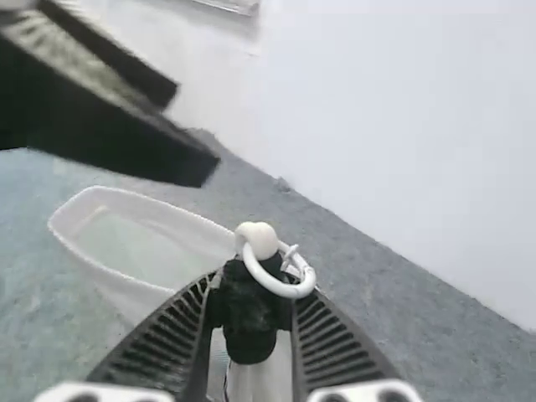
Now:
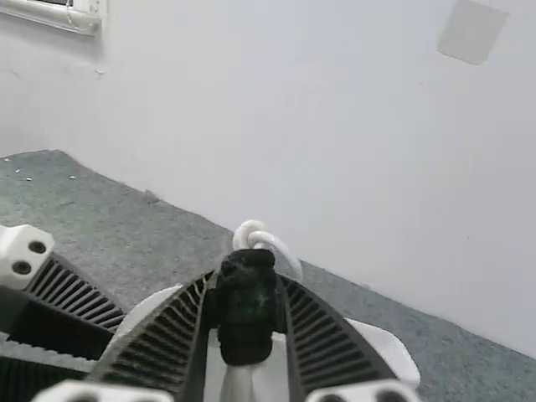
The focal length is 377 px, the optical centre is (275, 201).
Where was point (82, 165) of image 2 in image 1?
[223, 146]
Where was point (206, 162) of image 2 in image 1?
[346, 155]
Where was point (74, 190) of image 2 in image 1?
[213, 169]
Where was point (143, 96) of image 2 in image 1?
[290, 80]
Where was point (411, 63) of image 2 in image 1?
out of view
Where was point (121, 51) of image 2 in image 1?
[275, 32]
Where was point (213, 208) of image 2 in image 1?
[346, 207]
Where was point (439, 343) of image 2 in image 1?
out of view
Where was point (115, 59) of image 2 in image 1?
[269, 40]
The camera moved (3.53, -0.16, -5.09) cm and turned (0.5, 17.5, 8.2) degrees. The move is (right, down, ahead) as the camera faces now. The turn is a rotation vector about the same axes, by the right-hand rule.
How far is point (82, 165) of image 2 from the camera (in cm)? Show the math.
Same point in image 1: (223, 146)
Lens distortion: small
Corrected for the turn = (223, 146) rotated by (-0.5, -17.5, -8.2) degrees = (89, 162)
Disparity in x = 89 - 82 = 7 px, too small to triangulate
Depth ~ 72.1 cm
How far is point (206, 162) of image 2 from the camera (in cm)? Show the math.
Same point in image 1: (346, 155)
Lens distortion: small
Corrected for the turn = (346, 155) rotated by (-0.5, -17.5, -8.2) degrees = (223, 157)
Disparity in x = 223 - 206 = 17 px
Pixels from centre = 223 - 275 = -52 px
Depth = (focal length * move right - pixels from centre * move ahead) / disparity = (377 * 3.53 - (-52) * (-5.09)) / 17 = (1330.81 - 264.68) / 17 = 1066.13 / 17 = 62.7 cm
